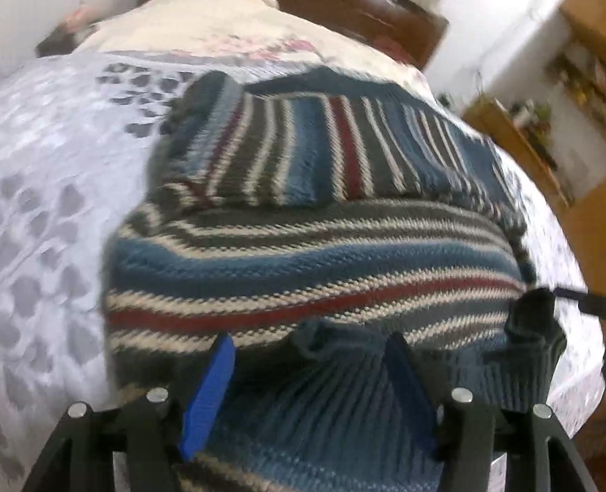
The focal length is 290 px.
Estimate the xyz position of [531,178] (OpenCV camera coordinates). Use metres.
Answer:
(1.610, -0.519, 1.592)

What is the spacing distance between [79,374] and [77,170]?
0.475ft

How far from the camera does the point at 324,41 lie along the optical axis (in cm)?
114.1

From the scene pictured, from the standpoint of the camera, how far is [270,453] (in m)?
0.11

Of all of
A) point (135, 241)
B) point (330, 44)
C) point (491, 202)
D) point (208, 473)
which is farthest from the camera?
point (330, 44)

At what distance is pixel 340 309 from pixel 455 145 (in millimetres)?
290

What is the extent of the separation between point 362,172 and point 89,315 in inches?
8.85

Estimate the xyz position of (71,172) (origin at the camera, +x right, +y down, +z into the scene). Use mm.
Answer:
(-169, -58, 162)

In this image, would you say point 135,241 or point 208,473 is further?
point 135,241

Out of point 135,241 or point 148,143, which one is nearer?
point 135,241

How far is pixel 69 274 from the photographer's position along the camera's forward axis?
0.13 meters

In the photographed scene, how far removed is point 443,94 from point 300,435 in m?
2.45

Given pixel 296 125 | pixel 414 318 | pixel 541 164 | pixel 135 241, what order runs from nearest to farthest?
pixel 135 241 → pixel 414 318 → pixel 296 125 → pixel 541 164

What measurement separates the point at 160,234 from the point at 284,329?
9.8cm

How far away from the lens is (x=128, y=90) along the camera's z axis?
267 mm

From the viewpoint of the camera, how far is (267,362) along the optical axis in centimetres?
15.2

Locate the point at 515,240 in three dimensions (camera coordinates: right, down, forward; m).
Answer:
(0.314, -0.014, 0.356)

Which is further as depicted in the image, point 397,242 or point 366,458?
point 397,242

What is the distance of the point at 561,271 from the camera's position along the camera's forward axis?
1.359ft

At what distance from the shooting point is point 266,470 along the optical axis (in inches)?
4.14

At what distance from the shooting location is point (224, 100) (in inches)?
9.51

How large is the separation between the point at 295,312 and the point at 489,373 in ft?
0.50

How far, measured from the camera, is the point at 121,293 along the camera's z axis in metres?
0.14
